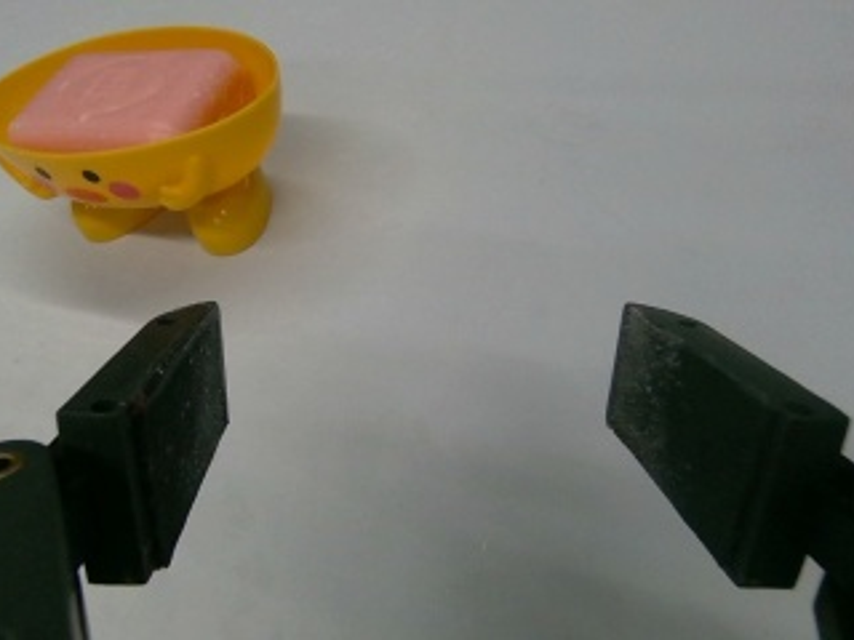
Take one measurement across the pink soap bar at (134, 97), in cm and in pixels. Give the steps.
True size: about 8.1 cm
Edges: (25, 108), (248, 87)
Size in pixels = sqrt((248 - 25)^2 + (108 - 87)^2) = 224 px
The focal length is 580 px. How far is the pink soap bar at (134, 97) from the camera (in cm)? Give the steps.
Distance = focal length * true size / size in pixels = 580 * 8.1 / 224 = 21.0 cm
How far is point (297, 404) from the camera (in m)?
0.177
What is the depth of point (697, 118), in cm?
21.4
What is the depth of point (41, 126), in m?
0.198
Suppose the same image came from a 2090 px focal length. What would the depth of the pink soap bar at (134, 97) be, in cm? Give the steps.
Distance = focal length * true size / size in pixels = 2090 * 8.1 / 224 = 75.6 cm
